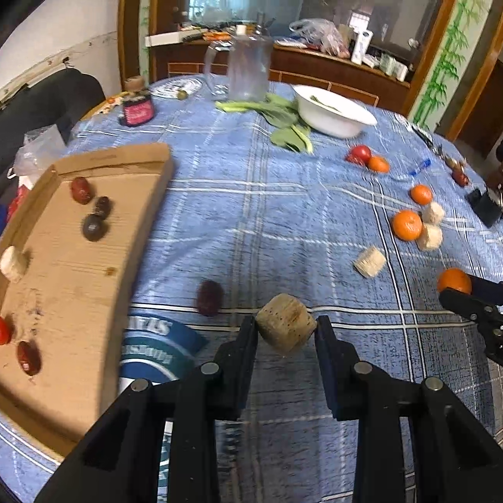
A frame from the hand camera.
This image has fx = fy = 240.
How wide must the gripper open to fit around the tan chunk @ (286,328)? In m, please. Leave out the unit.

0.026

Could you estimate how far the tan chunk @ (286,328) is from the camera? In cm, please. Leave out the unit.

10.4

